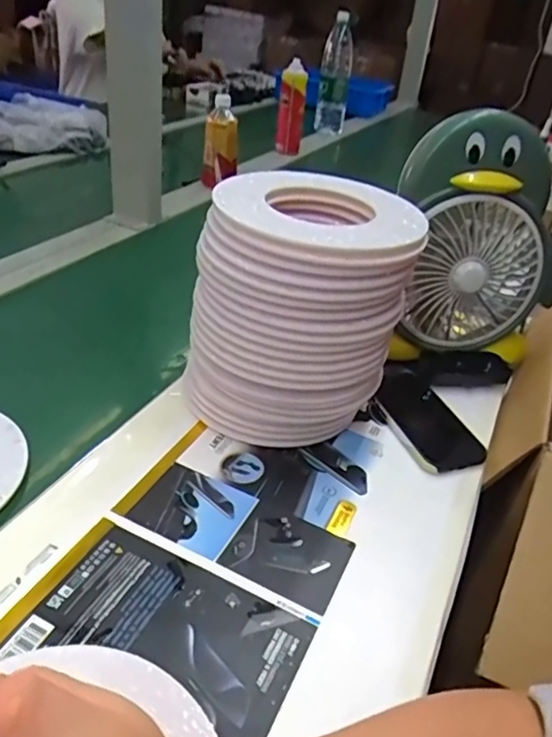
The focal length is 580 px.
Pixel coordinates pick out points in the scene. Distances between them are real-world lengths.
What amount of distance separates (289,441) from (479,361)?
301mm

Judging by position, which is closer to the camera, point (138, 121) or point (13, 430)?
point (13, 430)

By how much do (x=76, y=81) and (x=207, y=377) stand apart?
190.7 centimetres

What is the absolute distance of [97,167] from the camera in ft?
4.720

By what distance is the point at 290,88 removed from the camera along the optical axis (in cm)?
148.1

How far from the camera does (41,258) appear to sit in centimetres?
86.4

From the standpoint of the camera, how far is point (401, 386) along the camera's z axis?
0.760 m

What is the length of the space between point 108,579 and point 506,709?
0.282 m

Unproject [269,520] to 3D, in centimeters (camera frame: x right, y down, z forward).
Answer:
(-0.6, 13.2, 51.0)

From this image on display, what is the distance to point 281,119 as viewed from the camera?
1.584 m

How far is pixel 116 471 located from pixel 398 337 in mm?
381

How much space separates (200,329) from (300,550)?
214 millimetres

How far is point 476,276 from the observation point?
679 mm

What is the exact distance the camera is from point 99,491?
505 mm

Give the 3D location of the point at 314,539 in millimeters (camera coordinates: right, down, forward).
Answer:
(33, 145, 499)

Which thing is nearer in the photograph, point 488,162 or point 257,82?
point 488,162

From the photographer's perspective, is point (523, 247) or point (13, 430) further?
point (523, 247)

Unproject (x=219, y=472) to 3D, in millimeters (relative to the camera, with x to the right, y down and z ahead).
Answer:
(-53, 98, 548)

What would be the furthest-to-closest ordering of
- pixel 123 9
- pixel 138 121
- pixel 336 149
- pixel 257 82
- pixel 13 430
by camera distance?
pixel 257 82, pixel 336 149, pixel 138 121, pixel 123 9, pixel 13 430

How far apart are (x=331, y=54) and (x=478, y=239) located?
1.364 m

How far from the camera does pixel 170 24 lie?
203.8 cm

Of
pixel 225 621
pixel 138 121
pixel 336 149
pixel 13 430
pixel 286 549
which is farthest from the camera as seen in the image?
pixel 336 149

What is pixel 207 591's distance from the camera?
44.3 centimetres
